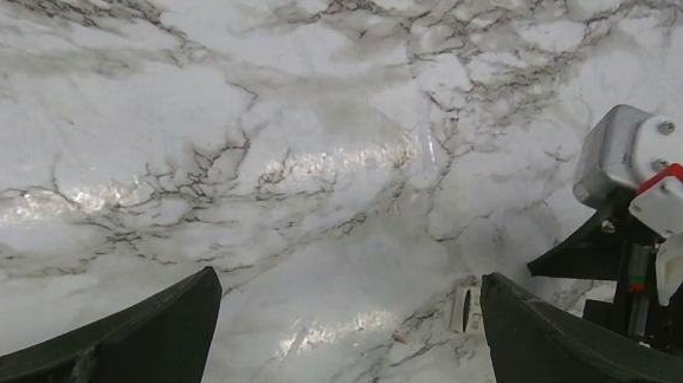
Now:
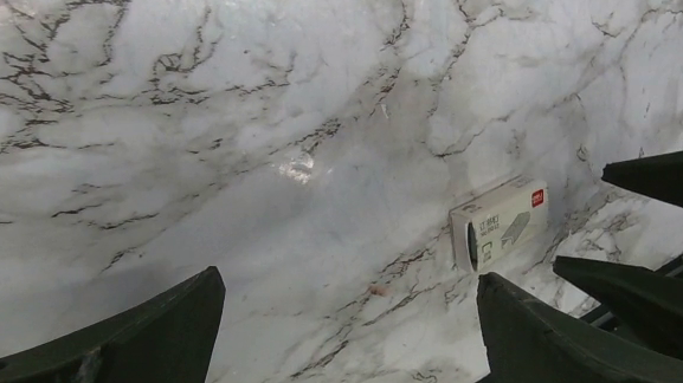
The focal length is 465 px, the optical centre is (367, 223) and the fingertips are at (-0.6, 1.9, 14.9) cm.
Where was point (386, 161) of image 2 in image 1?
[399, 241]
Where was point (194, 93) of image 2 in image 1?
[279, 195]
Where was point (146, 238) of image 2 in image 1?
[245, 280]
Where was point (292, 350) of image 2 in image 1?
[336, 378]
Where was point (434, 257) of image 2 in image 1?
[442, 317]
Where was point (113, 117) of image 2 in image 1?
[235, 206]
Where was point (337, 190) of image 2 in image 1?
[366, 259]
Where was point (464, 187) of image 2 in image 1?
[461, 264]
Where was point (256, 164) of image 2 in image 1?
[313, 239]
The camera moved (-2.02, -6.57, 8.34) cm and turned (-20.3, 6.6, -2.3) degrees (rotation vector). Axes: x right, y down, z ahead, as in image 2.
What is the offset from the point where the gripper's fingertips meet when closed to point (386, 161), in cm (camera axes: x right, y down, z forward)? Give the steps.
In image 1: (399, 241)
Lens distortion: small
Without the rotation = (399, 241) rotated by (20.3, -6.6, 2.3) degrees = (348, 71)
Shift in y = 71 - 161 = -90 px
Pixels from centre = 71 - 223 = -152 px
Depth = (focal length · move down - pixels from centre · move ahead) / shift = (465 · (-6.57) - (-152) · 8.34) / (-90) = (-3055.05 - (-1267.68)) / (-90) = -1787.37 / (-90) = 19.9 cm
Right of the camera = (x - centre x) · depth / focal length = (386 - 367) · 19.9 / 465 = 0.8 cm
Down from the camera = (y - centre y) · depth / focal length = (161 - 223) · 19.9 / 465 = -2.7 cm
Offset = (right, down, depth) - fingertips = (0.8, -2.7, 19.9) - (-0.6, 1.9, 14.9) = (1.4, -4.6, 5.0) cm
Between the fingers? no
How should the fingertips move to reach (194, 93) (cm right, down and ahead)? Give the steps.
In image 1: (279, 195)
Lens distortion: small
Without the rotation = (279, 195) rotated by (20.3, -6.6, 2.3) degrees = (215, 9)
Shift in y = 9 - 93 = -84 px
Pixels from centre = 9 - 223 = -214 px
Depth = (focal length · move down - pixels from centre · move ahead) / shift = (465 · (-6.57) - (-214) · 8.34) / (-84) = (-3055.05 - (-1784.76)) / (-84) = -1270.29 / (-84) = 15.1 cm
Right of the camera = (x - centre x) · depth / focal length = (194 - 367) · 15.1 / 465 = -5.6 cm
Down from the camera = (y - centre y) · depth / focal length = (93 - 223) · 15.1 / 465 = -4.2 cm
Offset = (right, down, depth) - fingertips = (-5.6, -4.2, 15.1) - (-0.6, 1.9, 14.9) = (-5.0, -6.1, 0.2) cm
Between the fingers? no
